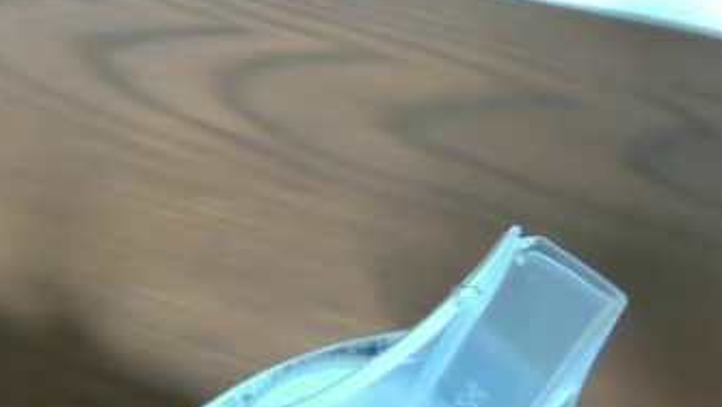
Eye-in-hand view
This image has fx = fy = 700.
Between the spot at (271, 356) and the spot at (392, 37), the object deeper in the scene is the spot at (392, 37).
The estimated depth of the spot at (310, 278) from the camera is 36.9 centimetres.
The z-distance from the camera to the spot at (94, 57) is 43.7 centimetres.
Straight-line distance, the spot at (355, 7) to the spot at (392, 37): 3.2 centimetres.
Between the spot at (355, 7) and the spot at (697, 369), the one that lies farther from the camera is the spot at (355, 7).
